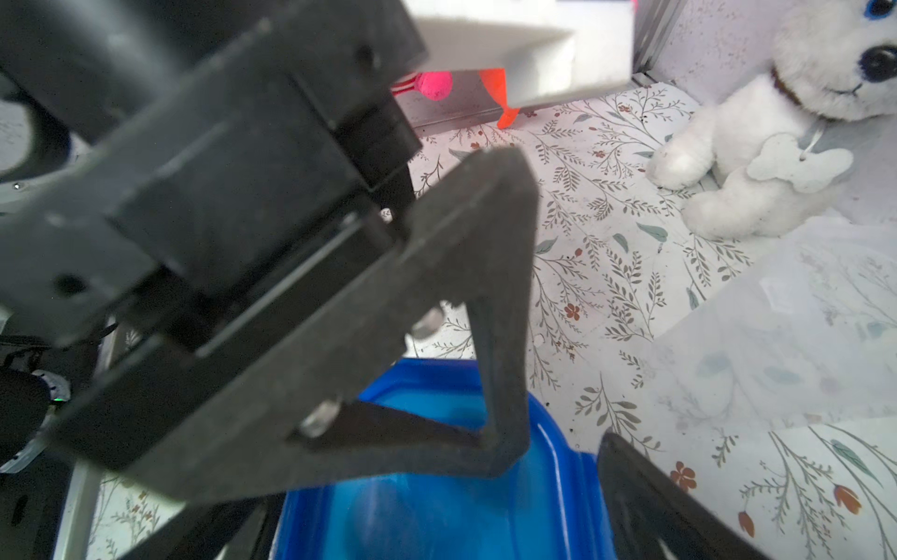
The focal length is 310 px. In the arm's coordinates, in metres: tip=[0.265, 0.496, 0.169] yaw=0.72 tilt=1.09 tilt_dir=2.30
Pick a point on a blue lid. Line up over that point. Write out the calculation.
Blue lid: at (381, 528)
Where the gripper would land: (445, 487)
Gap right in the picture: about -0.019 m
Gap up in the picture: about -0.018 m
Picture right, in the arm's axes = (cos(yaw), sin(yaw)) = (cos(0.72), sin(0.72)) = (0.752, 0.659)
Picture up, in the arm's axes = (-sin(yaw), cos(yaw)) = (-0.659, 0.752)
Move = gap right * picture right + gap up * picture up = -0.019 * (0.752, 0.659) + (-0.018) * (-0.659, 0.752) = (-0.002, -0.026) m
Target = tip + move = (0.265, 0.496) + (-0.002, -0.026) = (0.263, 0.470) m
Distance to move = sqrt((-0.002)^2 + (-0.026)^2) = 0.026 m
Lined up to begin with (within 0.02 m)? 0.026 >= 0.02, so no
